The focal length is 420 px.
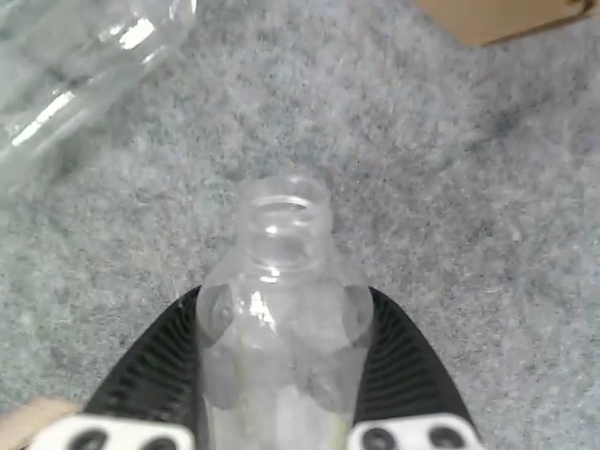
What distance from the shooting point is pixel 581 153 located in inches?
6.14

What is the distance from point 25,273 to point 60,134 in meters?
0.051

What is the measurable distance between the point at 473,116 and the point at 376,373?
0.337 ft

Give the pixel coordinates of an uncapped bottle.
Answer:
(280,230)

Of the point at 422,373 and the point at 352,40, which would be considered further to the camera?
the point at 352,40

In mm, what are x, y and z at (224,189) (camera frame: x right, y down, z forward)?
(-30, -13, 149)

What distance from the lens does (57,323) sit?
156 millimetres

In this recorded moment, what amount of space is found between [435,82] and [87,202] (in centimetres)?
12.8

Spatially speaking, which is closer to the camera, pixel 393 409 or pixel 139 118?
pixel 393 409

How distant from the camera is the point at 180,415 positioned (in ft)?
0.266

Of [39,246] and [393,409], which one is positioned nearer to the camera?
[393,409]

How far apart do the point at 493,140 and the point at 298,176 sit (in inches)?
2.84

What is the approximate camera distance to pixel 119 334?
15.8 centimetres

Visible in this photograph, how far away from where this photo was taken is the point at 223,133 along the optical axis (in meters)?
0.146

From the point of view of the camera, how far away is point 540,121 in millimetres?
155

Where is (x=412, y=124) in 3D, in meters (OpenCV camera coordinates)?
(0.037, -0.036, 0.151)

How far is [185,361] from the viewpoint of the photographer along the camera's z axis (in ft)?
0.316

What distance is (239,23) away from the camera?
0.457 feet
